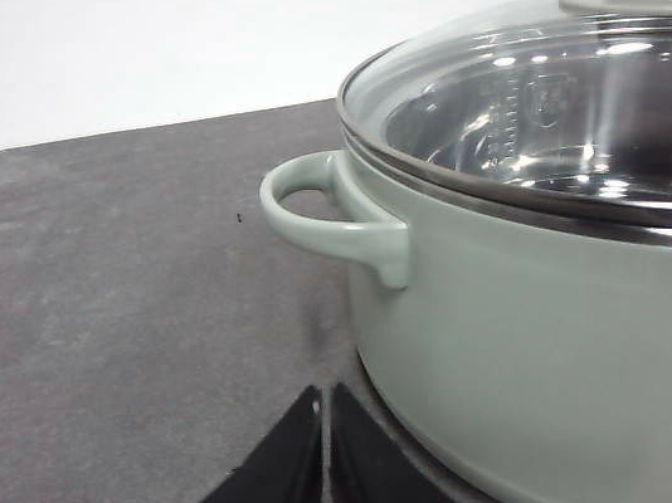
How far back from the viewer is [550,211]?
143 millimetres

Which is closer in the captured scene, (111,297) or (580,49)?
(580,49)

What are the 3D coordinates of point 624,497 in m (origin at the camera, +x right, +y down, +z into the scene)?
(0.086, 0.073, 0.170)

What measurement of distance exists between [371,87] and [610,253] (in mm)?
146

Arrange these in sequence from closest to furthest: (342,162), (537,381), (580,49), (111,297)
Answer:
(537,381) < (342,162) < (580,49) < (111,297)

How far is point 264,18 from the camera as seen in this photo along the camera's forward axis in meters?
0.675

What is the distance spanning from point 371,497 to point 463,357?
0.108 meters

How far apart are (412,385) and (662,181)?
21.4 centimetres

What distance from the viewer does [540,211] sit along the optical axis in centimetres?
14.5

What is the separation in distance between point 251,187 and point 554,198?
0.410 m

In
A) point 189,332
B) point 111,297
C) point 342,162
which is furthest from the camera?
point 111,297

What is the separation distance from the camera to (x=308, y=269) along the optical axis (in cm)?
39.5

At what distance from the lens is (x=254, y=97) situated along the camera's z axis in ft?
2.351

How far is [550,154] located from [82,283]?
12.92 inches

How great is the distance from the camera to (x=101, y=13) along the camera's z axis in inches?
25.49

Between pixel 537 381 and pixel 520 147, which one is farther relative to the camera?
pixel 520 147

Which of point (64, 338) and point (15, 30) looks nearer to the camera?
point (64, 338)

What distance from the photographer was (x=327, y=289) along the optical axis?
37.1 centimetres

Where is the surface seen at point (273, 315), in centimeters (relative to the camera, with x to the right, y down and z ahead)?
(-3.9, 4.0, 35.7)

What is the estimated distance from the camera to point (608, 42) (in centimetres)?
31.0

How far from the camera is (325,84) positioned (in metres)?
0.722

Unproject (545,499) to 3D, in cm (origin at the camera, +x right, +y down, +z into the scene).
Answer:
(6.9, 8.2, 18.9)

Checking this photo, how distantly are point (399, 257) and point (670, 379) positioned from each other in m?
0.081
